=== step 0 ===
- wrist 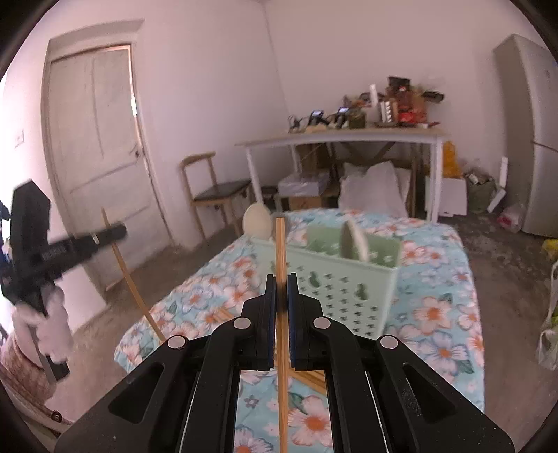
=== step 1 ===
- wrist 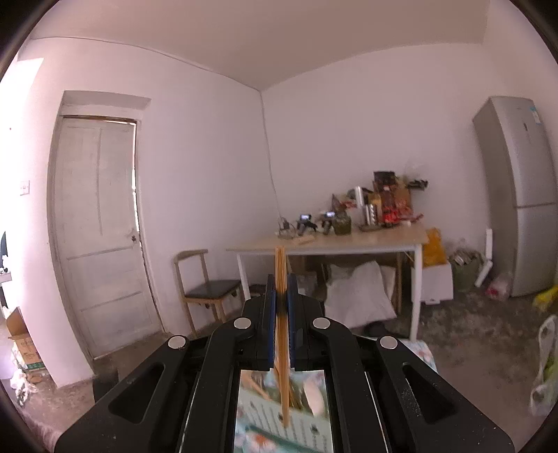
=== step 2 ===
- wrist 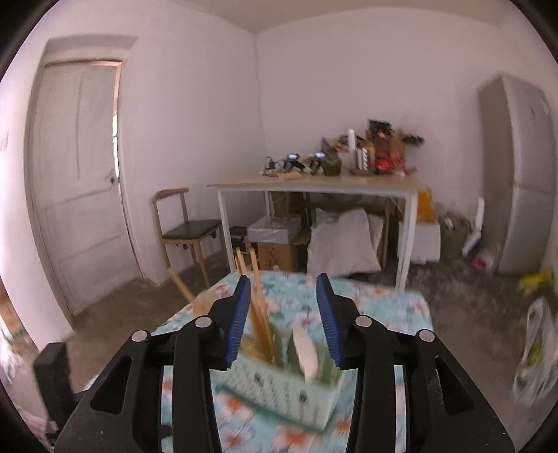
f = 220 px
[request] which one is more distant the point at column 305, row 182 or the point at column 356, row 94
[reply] the point at column 356, row 94
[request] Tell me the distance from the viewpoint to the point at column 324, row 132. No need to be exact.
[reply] 2.0 meters
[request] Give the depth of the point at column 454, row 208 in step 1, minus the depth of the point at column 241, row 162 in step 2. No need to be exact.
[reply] -0.6 meters
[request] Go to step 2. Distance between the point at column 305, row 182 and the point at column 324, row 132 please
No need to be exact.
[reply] 1.3 meters
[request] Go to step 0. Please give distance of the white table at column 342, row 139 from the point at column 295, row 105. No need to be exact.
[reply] 1.6 meters
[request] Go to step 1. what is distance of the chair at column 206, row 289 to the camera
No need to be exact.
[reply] 1.4 meters
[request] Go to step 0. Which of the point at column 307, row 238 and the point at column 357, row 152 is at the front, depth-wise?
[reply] the point at column 307, row 238
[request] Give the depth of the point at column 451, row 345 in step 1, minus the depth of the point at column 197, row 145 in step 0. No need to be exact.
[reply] -0.7 meters
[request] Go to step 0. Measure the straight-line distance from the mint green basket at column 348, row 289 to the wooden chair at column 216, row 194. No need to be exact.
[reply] 1.4 meters
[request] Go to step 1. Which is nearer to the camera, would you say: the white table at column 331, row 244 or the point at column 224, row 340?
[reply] the point at column 224, row 340
